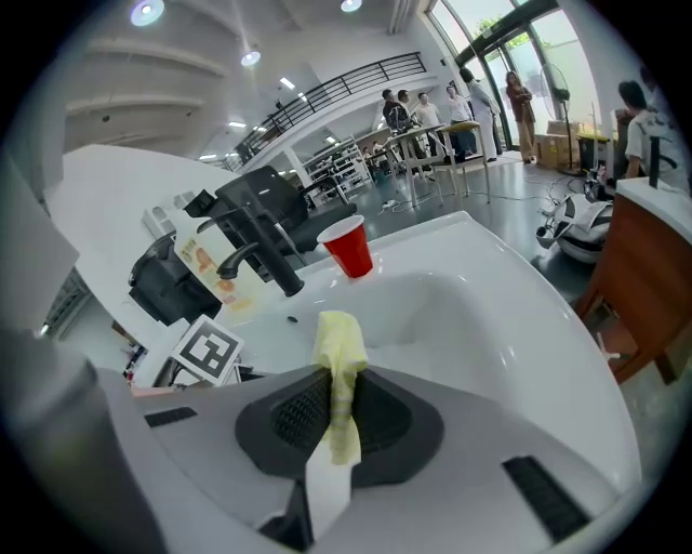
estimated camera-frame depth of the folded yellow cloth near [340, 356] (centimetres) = 9
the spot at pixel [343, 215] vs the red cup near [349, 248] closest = red cup near [349, 248]
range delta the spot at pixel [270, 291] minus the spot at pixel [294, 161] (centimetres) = -394
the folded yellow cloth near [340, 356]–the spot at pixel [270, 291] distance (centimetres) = 32
